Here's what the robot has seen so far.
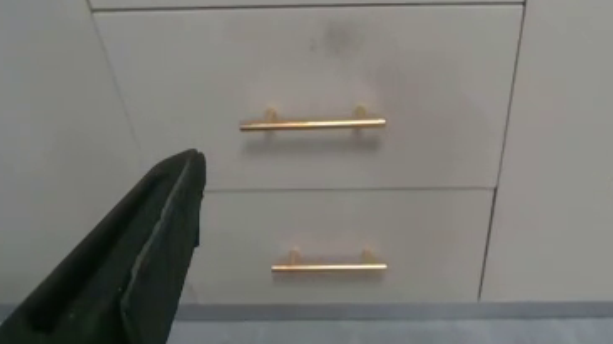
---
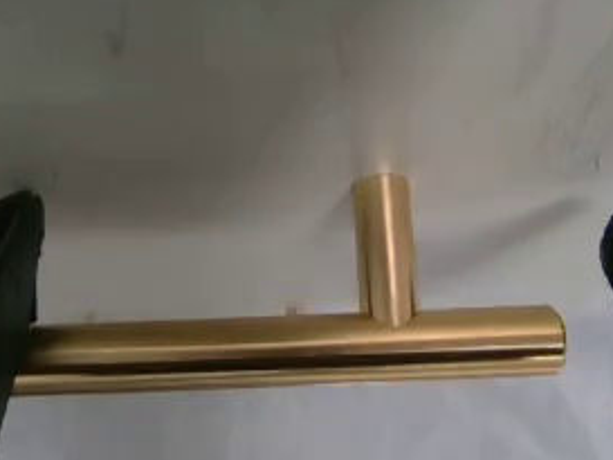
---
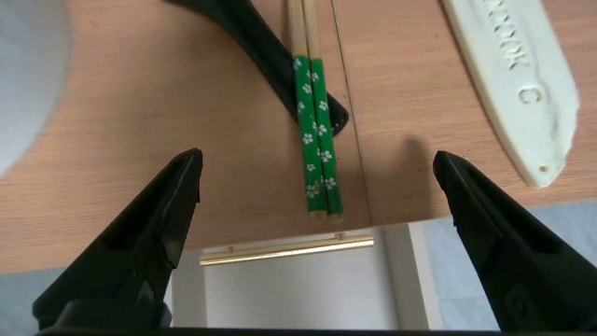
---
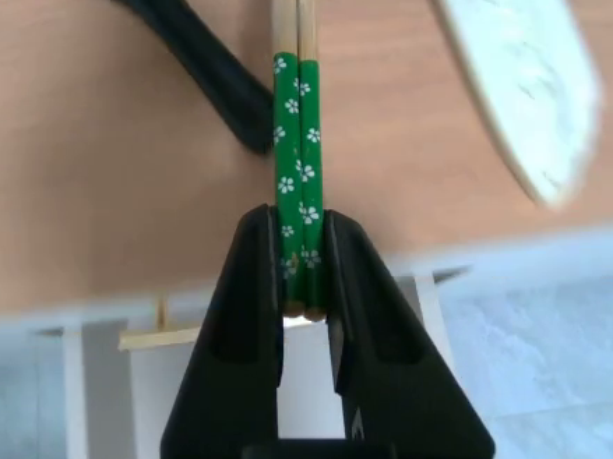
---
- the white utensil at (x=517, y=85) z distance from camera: 18.8 cm
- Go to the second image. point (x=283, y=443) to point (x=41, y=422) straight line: 16.9 cm
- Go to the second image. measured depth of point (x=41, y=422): 49.5 cm
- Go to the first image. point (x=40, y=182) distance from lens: 70.1 cm
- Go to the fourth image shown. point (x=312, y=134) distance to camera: 14.7 cm
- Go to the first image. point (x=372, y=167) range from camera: 63.2 cm
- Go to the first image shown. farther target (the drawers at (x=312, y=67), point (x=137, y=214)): The drawers at (x=312, y=67)
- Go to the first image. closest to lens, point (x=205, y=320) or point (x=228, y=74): Point (x=228, y=74)
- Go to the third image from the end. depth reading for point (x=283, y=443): 50.3 cm
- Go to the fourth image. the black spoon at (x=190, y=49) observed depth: 18.3 cm
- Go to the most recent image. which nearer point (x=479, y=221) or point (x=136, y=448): Point (x=479, y=221)
